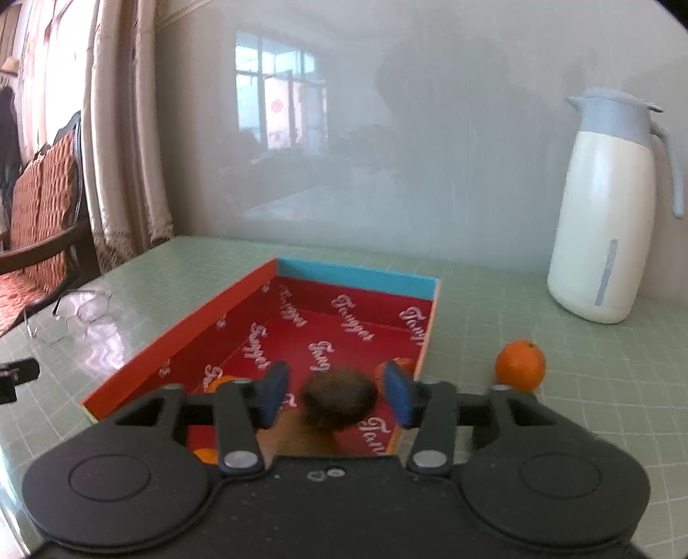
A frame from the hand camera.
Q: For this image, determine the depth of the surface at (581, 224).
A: 10.6 in
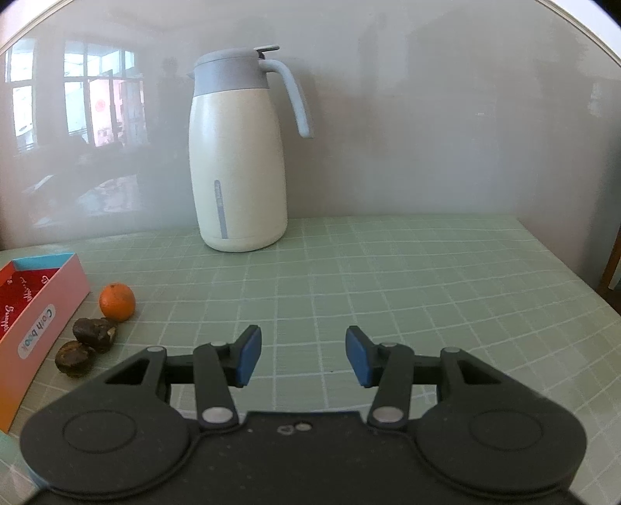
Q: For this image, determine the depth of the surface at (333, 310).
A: 11.0 in
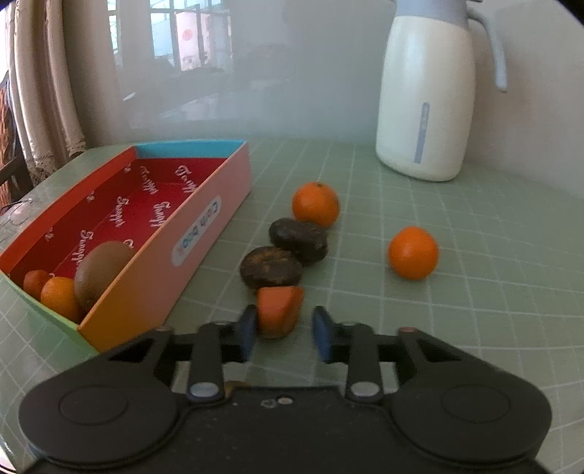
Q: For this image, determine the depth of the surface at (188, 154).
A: 11.5 in
